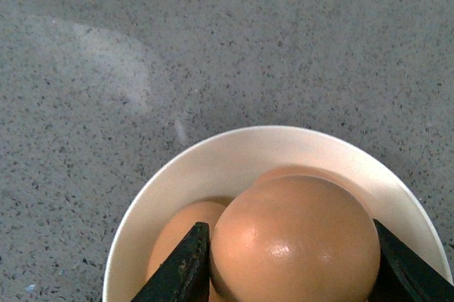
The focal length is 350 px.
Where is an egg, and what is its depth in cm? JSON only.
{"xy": [296, 247], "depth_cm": 7.5}
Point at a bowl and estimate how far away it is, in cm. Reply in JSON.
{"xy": [221, 165], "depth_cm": 14.8}
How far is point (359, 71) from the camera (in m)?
0.227
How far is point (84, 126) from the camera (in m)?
0.210
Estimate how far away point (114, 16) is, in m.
0.267
